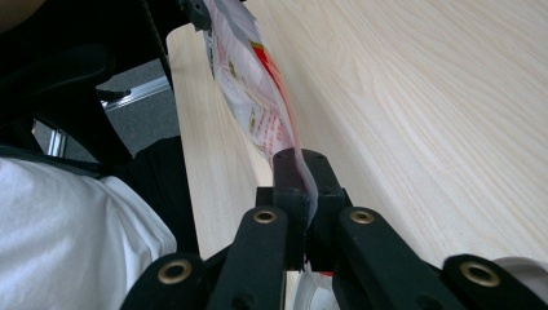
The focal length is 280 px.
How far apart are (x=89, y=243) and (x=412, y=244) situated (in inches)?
12.40

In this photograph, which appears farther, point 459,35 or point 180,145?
point 180,145

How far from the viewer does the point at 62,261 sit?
25.4cm

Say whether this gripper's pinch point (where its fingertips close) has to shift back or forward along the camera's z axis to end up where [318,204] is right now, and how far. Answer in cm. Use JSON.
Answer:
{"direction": "back", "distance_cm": 3.2}

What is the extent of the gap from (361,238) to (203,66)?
0.43m

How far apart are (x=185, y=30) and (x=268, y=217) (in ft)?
1.70

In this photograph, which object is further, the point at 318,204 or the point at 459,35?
the point at 459,35

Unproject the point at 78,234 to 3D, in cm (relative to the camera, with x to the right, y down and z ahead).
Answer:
(-19.4, 7.9, 27.7)

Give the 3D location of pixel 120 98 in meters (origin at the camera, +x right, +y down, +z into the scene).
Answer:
(-0.741, -0.271, 1.357)

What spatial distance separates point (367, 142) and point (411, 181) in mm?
62

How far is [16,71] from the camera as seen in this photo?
42.3 centimetres

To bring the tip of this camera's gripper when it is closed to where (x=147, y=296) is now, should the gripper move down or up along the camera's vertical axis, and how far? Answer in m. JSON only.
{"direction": "down", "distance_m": 0.019}

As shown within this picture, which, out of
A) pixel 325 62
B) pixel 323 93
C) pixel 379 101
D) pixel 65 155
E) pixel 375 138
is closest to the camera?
pixel 375 138

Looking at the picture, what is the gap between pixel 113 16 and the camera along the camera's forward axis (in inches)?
39.57

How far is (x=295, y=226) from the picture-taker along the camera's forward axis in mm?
83

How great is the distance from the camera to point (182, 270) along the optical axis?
0.193ft

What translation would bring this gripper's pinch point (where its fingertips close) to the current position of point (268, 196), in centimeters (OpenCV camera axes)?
(-1.1, 0.7, -2.2)

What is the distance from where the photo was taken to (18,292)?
222mm

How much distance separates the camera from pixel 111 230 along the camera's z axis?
32.2cm

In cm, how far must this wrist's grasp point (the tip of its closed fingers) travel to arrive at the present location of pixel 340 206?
3.5

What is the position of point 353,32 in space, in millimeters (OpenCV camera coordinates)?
(117, -178, 409)

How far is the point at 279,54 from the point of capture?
1.373ft

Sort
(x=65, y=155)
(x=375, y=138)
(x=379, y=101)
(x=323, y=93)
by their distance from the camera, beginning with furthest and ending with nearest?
(x=65, y=155), (x=323, y=93), (x=379, y=101), (x=375, y=138)

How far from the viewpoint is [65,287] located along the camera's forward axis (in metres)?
0.25

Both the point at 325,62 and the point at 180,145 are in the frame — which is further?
the point at 180,145

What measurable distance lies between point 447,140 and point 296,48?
24.1cm
